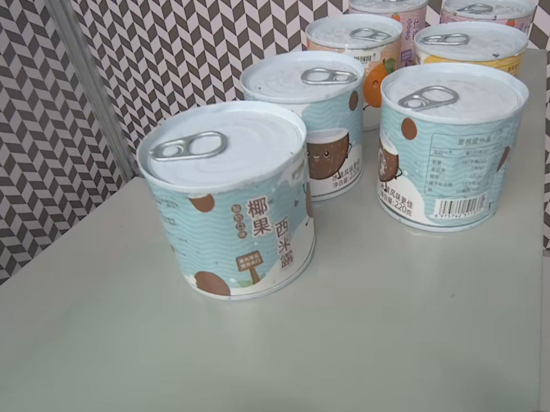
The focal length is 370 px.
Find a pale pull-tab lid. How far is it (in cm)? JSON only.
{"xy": [178, 148], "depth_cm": 17.2}
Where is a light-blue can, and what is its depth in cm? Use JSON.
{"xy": [222, 160], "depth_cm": 16.2}
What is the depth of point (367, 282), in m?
0.19
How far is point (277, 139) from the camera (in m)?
0.17
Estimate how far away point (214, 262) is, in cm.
17.0
